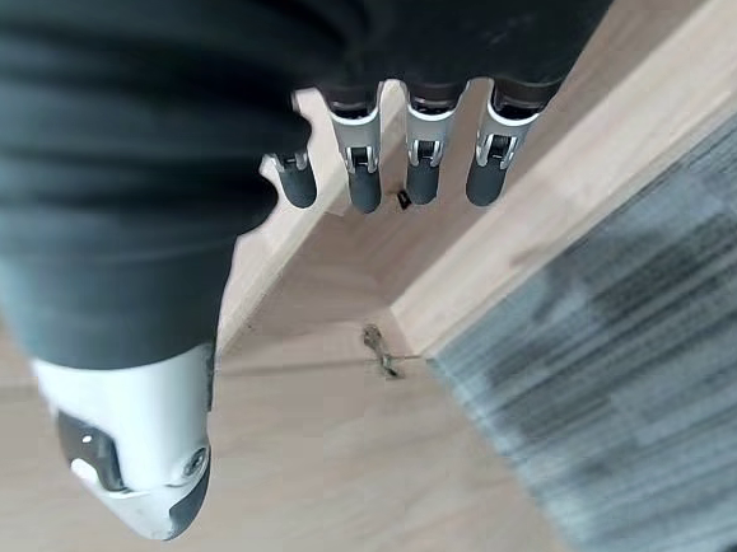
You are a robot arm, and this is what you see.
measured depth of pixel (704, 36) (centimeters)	49.7
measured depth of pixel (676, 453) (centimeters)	53.1
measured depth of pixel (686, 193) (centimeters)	55.2
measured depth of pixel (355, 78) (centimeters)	7.3
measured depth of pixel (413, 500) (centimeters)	54.3
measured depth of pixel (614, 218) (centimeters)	59.8
